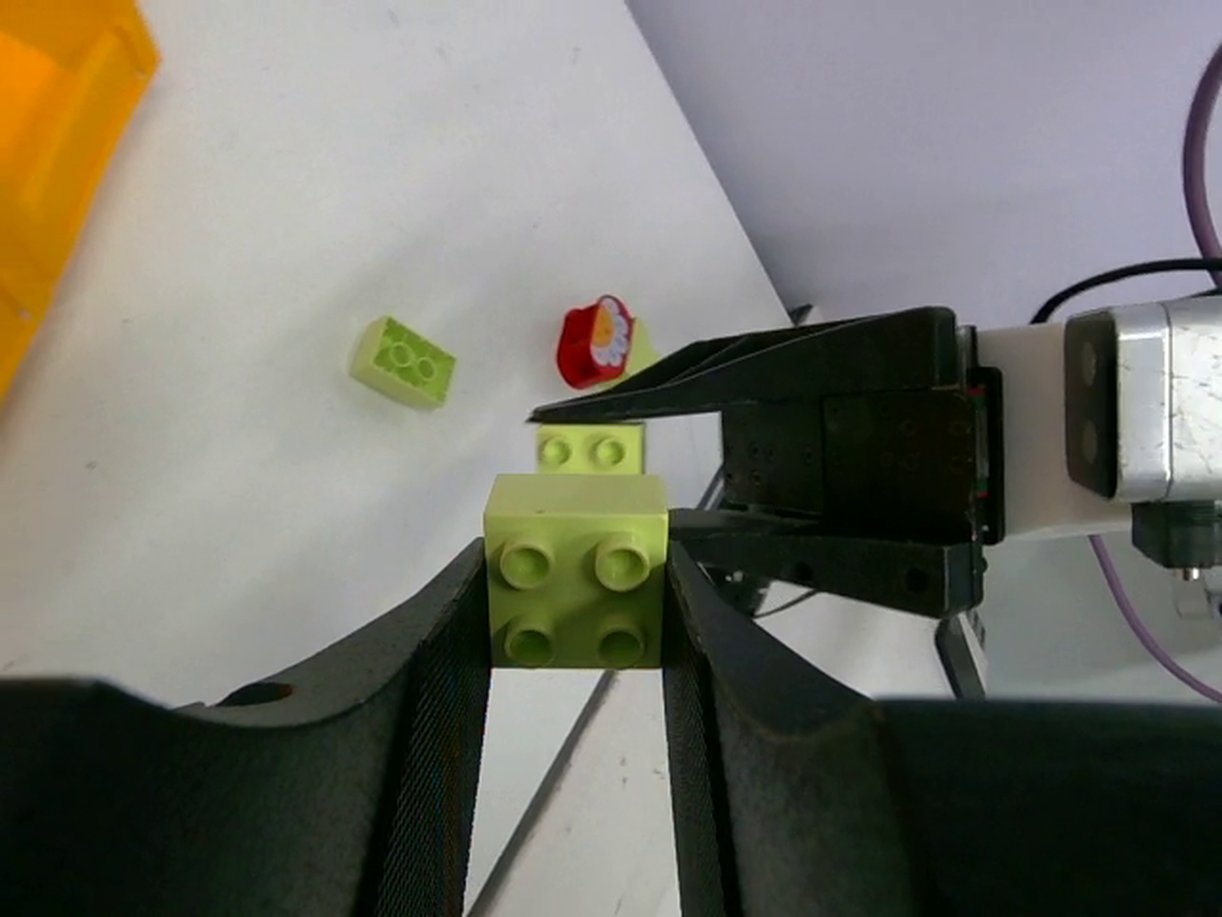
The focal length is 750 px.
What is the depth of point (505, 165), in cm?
51.0
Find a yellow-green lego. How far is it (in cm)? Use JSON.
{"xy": [569, 447], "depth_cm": 21.7}
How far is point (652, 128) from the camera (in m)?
0.66
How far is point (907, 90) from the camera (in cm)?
65.5
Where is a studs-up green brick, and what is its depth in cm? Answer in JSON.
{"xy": [575, 543], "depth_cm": 12.4}
